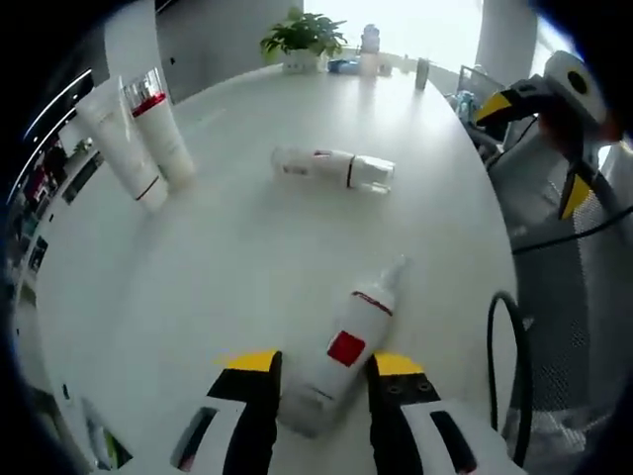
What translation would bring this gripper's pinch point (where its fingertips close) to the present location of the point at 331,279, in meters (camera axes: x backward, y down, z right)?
(-0.025, -0.035, 0.007)

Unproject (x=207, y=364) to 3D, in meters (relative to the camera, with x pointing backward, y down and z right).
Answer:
(-0.115, 0.074, -0.083)

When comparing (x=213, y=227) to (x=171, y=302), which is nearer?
(x=171, y=302)

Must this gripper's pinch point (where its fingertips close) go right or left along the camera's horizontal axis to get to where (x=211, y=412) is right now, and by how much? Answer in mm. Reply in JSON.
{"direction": "left", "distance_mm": 39}

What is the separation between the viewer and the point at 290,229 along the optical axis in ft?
0.566

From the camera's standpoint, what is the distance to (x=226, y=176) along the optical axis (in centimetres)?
21.5

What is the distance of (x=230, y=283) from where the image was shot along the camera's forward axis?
147 mm

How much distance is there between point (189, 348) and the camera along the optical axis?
119 mm

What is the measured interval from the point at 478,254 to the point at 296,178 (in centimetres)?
19.9

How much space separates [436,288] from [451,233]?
64 millimetres

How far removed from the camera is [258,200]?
19.1cm

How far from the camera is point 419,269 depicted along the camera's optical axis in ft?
0.502

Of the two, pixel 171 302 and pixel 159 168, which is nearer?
pixel 171 302

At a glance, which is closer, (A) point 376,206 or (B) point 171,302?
(B) point 171,302

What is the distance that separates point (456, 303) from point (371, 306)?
81 millimetres

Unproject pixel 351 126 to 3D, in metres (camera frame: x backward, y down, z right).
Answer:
(-0.280, -0.208, 0.040)

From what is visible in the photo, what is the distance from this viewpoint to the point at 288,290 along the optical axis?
0.145 metres

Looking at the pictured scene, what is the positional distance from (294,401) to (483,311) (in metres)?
0.158

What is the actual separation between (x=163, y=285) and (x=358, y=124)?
34.2 cm

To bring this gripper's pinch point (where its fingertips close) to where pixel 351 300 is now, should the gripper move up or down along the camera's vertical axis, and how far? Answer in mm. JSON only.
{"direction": "up", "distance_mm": 27}

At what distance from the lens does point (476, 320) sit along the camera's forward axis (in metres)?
0.130

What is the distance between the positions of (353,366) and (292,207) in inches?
5.59

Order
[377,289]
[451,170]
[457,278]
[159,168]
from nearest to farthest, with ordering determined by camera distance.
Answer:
[377,289], [457,278], [159,168], [451,170]

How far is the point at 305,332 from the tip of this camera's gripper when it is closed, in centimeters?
1.3

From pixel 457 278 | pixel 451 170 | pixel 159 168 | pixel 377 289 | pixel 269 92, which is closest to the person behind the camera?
pixel 377 289

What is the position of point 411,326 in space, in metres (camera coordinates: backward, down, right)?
(-0.131, 0.047, 0.059)

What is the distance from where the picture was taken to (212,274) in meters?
0.150
